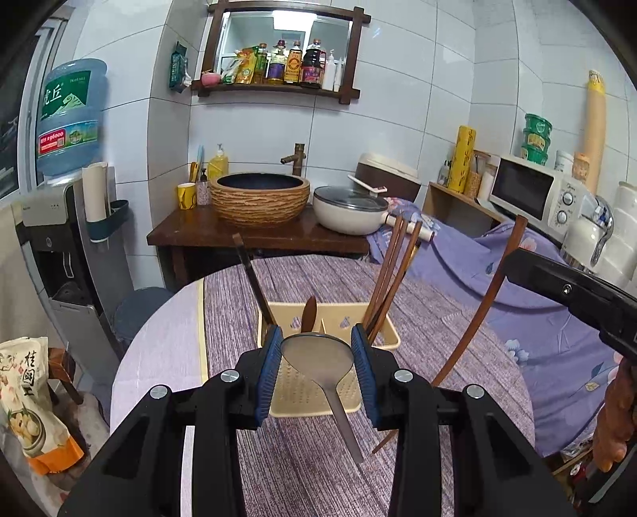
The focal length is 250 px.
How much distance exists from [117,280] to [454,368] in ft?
3.631

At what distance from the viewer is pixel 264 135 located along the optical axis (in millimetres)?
1005

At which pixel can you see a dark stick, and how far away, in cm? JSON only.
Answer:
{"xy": [253, 275], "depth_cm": 22.8}

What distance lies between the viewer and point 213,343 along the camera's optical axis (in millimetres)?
381

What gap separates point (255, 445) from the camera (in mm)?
245

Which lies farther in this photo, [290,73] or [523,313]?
[290,73]

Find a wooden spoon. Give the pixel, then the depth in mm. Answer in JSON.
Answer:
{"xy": [309, 314], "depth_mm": 265}

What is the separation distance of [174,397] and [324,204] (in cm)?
80.0

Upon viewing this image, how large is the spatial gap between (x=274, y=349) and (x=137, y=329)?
828 mm

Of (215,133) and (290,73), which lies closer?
(290,73)

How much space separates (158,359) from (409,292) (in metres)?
0.575

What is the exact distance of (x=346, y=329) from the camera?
29.8 cm

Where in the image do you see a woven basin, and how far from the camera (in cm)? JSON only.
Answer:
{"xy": [260, 201], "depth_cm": 74.4}

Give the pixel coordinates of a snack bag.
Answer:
(28, 398)

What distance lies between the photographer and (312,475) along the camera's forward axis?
21.9 cm

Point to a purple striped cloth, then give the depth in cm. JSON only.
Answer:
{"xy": [311, 457], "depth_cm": 24.1}

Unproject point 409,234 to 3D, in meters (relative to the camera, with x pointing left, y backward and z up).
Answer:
(-0.325, -0.825, 0.120)

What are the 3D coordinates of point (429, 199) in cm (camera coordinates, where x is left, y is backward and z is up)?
(-63.6, -126.0, 39.3)

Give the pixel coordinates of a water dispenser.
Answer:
(72, 119)

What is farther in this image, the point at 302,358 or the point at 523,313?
the point at 523,313

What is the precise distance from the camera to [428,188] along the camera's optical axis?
1242 mm

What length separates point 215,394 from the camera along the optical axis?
66 mm

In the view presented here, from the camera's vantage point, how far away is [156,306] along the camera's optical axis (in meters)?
0.763
